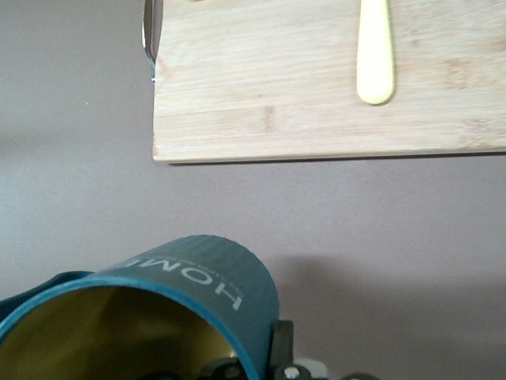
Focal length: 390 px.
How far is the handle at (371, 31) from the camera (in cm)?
25.2
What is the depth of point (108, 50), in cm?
34.8
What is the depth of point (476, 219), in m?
0.243
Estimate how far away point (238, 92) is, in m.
0.286
